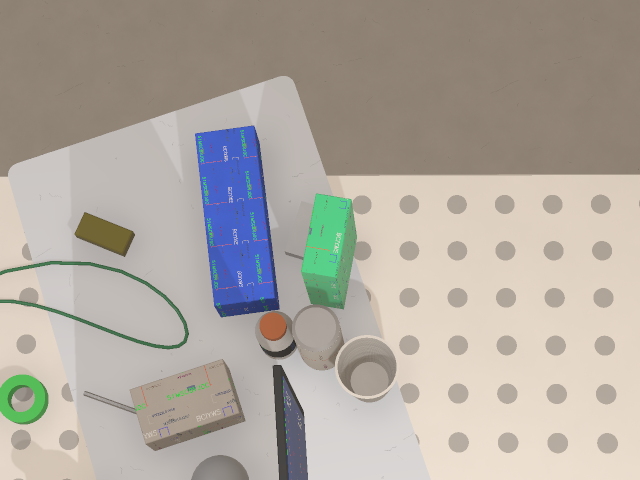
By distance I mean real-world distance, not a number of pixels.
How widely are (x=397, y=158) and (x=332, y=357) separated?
110.6 cm

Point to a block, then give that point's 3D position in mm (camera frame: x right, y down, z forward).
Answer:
(104, 234), at (-256, -7, 1966)

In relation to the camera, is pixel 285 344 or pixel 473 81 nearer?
pixel 285 344

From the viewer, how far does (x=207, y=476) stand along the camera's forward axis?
184.5 cm

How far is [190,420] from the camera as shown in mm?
1855

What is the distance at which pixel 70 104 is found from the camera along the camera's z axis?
2.99 meters

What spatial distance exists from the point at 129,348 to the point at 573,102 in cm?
125.2

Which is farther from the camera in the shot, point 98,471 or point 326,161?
point 326,161

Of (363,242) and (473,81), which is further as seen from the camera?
(473,81)

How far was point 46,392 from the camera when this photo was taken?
6.353ft

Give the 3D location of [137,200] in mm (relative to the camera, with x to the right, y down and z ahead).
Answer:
(-220, -48, 1994)

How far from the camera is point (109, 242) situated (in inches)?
77.28

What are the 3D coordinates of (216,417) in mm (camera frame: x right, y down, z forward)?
(-116, 199, 1854)

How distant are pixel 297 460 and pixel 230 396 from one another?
0.24 meters

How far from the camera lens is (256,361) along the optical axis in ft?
6.36

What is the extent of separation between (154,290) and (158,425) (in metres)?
0.18

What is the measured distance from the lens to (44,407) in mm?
1927

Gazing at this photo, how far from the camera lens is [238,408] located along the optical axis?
6.107 feet
